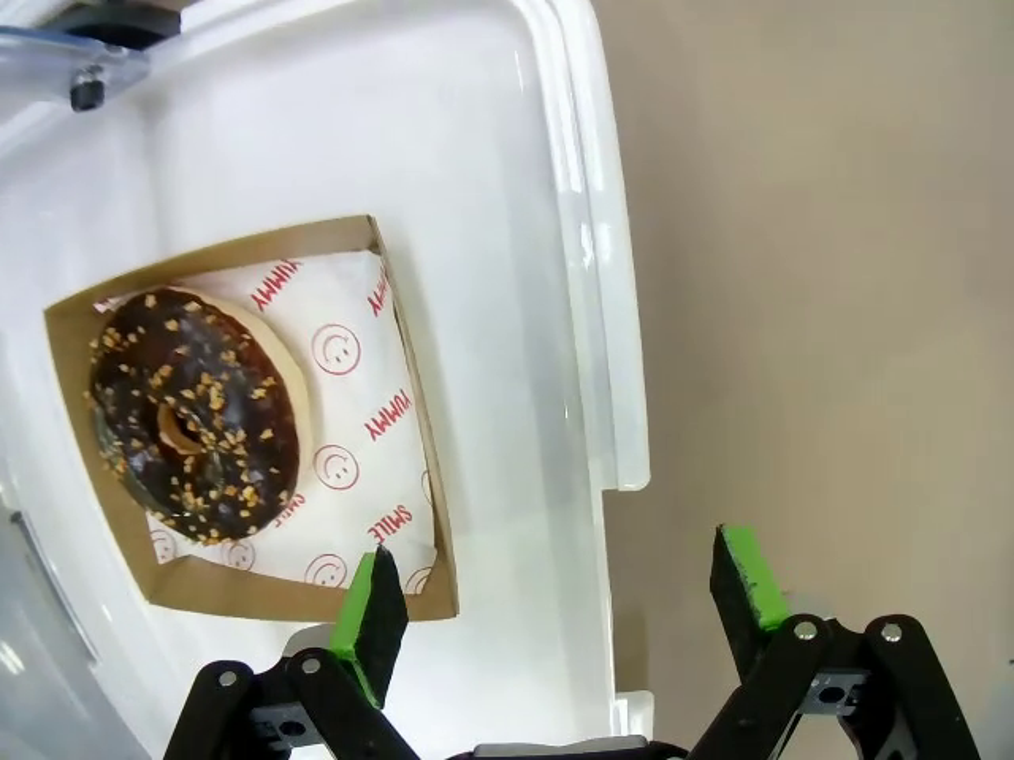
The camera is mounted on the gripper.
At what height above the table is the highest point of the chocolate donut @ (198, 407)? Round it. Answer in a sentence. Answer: It reaches 4 cm.
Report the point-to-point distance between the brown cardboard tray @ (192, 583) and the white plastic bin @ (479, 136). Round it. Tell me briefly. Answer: Best guess: 21 cm.
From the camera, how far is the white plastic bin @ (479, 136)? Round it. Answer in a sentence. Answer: The camera is 16 cm from the white plastic bin @ (479, 136).
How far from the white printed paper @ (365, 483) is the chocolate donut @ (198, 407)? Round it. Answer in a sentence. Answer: It's about 7 cm.
